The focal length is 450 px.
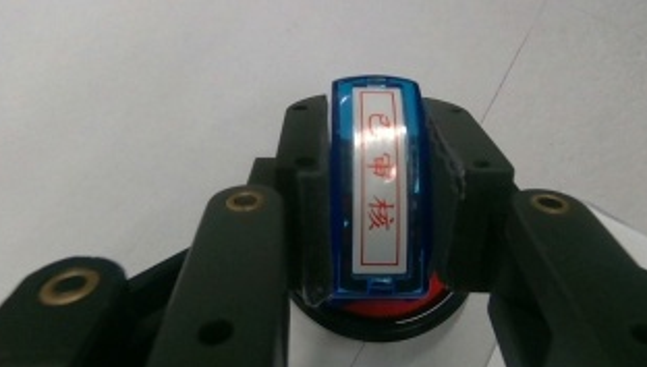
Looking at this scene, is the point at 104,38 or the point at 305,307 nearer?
the point at 305,307

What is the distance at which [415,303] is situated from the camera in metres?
0.13

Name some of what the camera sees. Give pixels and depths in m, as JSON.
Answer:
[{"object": "blue stamp", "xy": [376, 187], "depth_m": 0.093}]

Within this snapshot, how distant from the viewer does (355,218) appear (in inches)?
3.70

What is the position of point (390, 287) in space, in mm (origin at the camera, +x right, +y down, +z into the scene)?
(15, 22, 97)

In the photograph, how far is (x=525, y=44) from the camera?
189mm

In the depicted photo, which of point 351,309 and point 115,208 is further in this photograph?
point 115,208

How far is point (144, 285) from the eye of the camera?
7.4 cm

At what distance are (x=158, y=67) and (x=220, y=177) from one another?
2.14 inches

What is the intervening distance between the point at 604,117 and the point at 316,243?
0.15 meters

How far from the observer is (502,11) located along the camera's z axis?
0.642ft

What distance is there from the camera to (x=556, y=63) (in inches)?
7.31

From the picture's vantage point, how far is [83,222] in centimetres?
15.3

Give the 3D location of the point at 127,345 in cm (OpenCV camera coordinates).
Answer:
(-2.8, 2.3, 6.5)

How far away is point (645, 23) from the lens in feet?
0.65

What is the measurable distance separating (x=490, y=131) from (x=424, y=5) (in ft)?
0.22

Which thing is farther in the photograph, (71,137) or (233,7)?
(233,7)

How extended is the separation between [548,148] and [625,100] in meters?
0.04
